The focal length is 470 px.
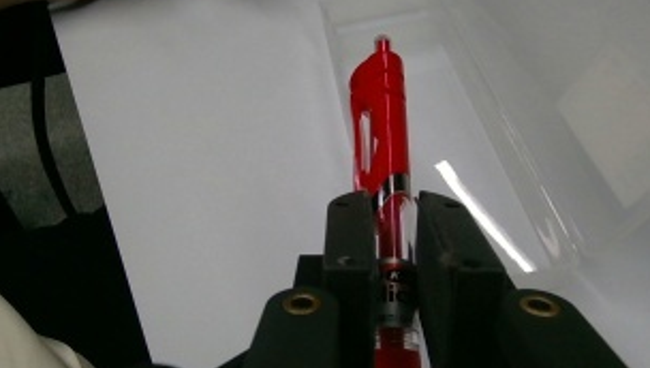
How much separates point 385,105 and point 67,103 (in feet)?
5.103

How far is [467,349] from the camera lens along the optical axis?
2.89 inches

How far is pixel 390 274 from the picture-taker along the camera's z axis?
95mm

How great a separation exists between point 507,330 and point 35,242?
0.377m

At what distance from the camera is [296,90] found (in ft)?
0.900

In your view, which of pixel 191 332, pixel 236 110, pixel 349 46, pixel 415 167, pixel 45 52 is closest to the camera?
pixel 191 332

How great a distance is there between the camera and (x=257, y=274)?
0.201m

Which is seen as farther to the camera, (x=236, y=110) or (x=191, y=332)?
(x=236, y=110)

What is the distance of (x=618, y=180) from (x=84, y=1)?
0.406 m

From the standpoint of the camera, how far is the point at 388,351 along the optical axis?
90 millimetres

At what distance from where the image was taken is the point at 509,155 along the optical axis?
0.720 feet

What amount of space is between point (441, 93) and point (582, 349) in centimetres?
21.1

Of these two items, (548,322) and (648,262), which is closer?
(548,322)

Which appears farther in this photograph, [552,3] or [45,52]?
[45,52]

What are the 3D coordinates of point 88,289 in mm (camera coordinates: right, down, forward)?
(-161, 72, 320)

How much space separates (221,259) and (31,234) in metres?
0.239

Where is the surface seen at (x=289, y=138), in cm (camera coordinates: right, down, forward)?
(-1.8, -2.4, 25.0)

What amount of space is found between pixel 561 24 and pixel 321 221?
0.132 meters

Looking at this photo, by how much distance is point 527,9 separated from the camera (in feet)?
0.695

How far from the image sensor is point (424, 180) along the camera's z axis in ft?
0.717

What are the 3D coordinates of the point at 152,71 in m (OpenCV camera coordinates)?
(-0.112, -0.073, 0.309)

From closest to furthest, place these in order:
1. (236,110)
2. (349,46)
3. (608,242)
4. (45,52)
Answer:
(608,242) → (236,110) → (349,46) → (45,52)

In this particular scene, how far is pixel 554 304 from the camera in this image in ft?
0.223
